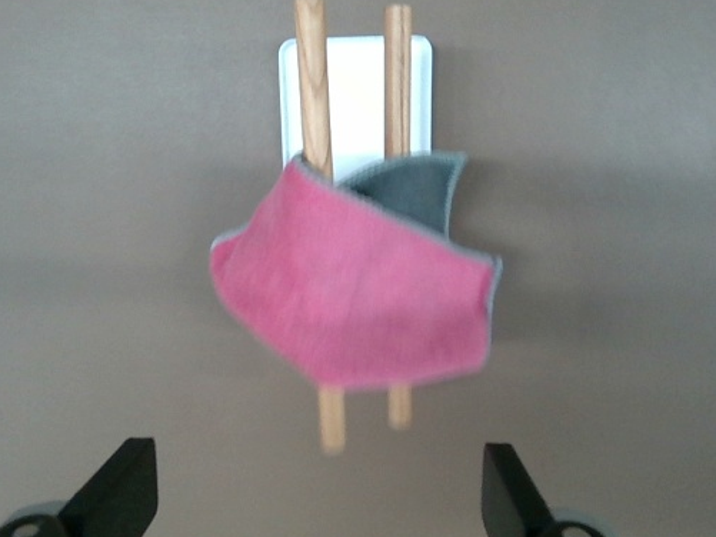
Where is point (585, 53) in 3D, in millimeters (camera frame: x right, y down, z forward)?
(159, -151, 385)

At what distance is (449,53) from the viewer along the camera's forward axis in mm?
387

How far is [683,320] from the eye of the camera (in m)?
0.429

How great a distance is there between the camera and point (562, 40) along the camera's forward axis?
38.3 centimetres

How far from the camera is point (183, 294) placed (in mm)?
434

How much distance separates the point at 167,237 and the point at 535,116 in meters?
0.287

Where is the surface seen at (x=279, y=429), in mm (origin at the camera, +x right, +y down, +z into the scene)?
(-65, 133, 460)

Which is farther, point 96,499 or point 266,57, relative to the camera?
point 266,57

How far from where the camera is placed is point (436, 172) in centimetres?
32.1

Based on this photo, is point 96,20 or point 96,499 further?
point 96,20

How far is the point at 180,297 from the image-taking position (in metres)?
0.435

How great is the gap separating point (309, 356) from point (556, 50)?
0.273 meters

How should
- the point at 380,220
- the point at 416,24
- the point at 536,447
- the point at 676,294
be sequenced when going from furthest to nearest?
1. the point at 536,447
2. the point at 676,294
3. the point at 416,24
4. the point at 380,220

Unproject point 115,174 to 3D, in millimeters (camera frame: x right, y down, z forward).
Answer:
(-182, -70, 413)

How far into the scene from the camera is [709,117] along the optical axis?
0.392 metres

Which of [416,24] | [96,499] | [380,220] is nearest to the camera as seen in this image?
[96,499]

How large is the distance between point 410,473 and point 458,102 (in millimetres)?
302

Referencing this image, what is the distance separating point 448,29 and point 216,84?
0.169 m

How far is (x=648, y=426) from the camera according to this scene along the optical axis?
0.451 m

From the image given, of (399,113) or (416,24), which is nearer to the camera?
(399,113)

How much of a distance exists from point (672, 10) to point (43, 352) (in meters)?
0.537

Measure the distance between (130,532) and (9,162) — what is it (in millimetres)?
374

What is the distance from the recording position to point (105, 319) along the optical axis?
1.446 feet
